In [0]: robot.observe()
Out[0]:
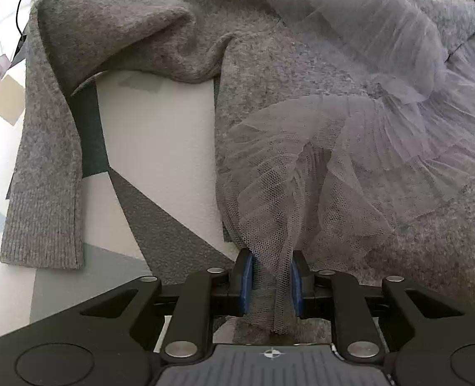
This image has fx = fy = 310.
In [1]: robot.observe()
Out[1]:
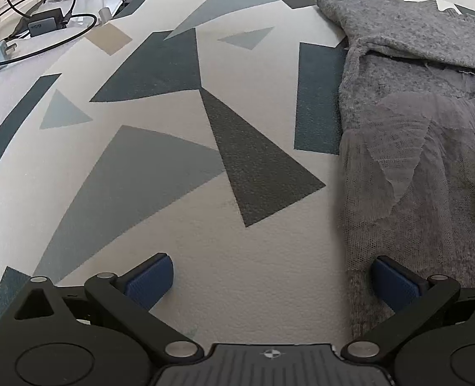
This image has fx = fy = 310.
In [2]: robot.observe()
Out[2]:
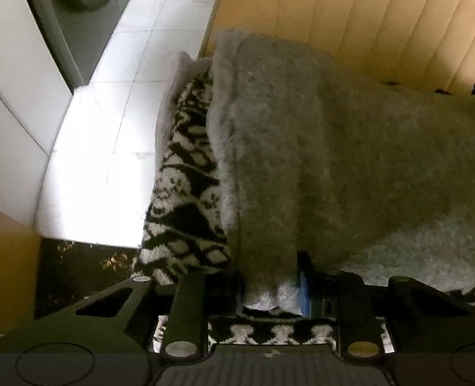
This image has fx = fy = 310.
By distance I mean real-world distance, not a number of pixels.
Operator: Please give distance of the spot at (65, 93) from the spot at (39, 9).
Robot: 0.335 m
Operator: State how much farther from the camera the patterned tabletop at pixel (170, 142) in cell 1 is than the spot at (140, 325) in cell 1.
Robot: 0.140 m
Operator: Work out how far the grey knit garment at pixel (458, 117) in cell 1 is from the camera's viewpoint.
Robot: 0.193 m
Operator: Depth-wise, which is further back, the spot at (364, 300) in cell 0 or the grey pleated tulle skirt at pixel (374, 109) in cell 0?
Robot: the grey pleated tulle skirt at pixel (374, 109) in cell 0
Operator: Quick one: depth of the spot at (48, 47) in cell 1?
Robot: 0.307 m
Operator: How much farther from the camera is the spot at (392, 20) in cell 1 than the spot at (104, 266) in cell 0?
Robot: 0.085 m
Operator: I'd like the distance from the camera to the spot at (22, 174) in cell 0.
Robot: 0.195 m
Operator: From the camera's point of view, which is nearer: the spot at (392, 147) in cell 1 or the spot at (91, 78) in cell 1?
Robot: the spot at (392, 147) in cell 1
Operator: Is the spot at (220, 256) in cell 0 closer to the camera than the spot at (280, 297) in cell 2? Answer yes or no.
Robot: no
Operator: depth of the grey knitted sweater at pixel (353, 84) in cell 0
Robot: 0.192 m
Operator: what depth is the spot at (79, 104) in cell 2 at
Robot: 0.972 m
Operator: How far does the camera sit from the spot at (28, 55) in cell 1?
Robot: 0.301 m
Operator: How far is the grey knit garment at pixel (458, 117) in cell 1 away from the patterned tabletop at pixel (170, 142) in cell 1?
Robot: 0.218 m
